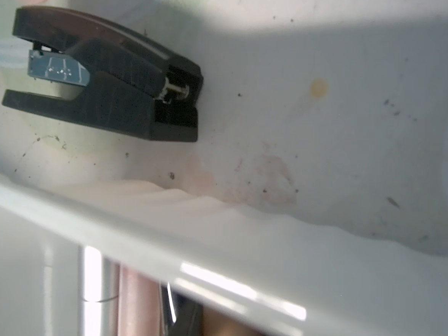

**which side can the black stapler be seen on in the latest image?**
Left.

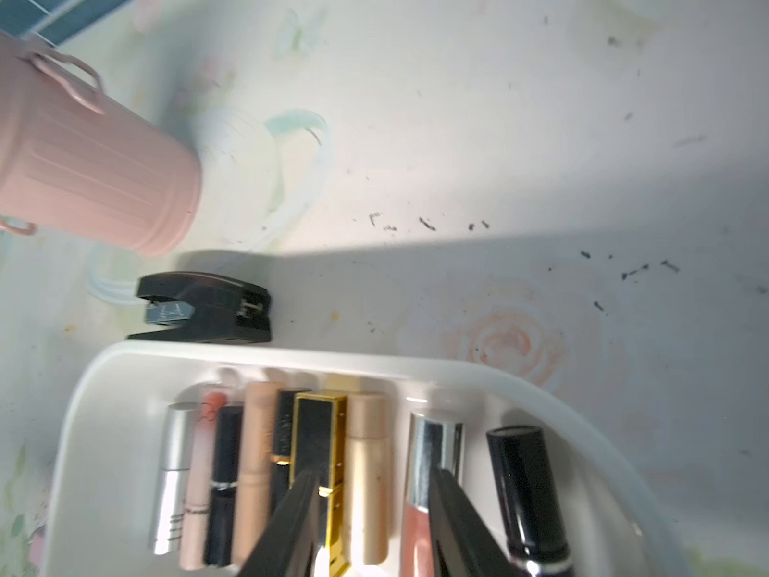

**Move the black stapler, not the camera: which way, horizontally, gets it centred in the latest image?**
Right.

